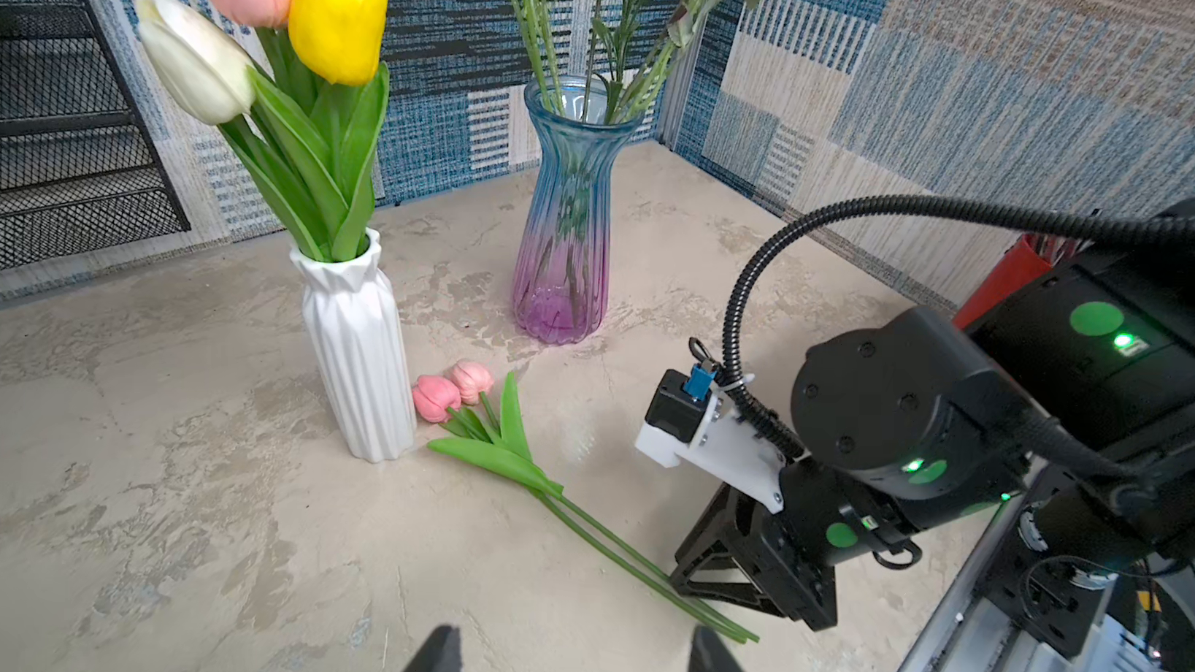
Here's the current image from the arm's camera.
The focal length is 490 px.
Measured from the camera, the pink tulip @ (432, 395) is 419 mm away.
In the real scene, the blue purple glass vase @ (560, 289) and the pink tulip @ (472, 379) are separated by 123 mm, point to point.
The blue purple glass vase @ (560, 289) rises 217 mm from the table.
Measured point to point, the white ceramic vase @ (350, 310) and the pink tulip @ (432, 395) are 127 mm apart.
